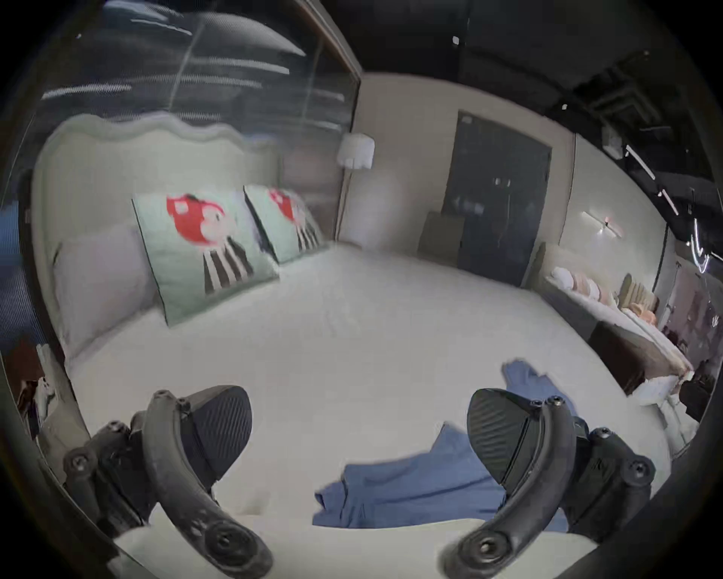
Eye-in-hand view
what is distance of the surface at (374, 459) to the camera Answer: 244 millimetres.
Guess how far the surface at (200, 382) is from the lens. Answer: 288 millimetres.
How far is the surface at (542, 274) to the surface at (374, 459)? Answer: 3181 millimetres.
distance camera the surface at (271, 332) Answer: 467 millimetres.
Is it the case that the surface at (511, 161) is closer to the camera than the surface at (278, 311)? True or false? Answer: False.
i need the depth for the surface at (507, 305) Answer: 876 millimetres.
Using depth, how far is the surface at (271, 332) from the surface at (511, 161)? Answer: 3269 millimetres.
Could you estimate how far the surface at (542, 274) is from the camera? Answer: 2240 millimetres.
